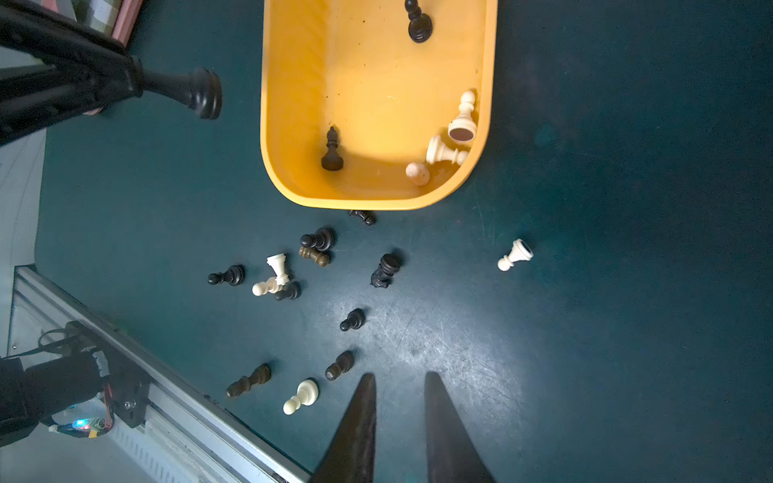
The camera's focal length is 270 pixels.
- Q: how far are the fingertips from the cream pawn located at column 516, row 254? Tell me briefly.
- 142 millimeters away.
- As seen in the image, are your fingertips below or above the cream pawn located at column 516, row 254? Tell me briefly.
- The fingertips appear below the cream pawn located at column 516, row 254 in the image.
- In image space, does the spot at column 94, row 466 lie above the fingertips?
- No.
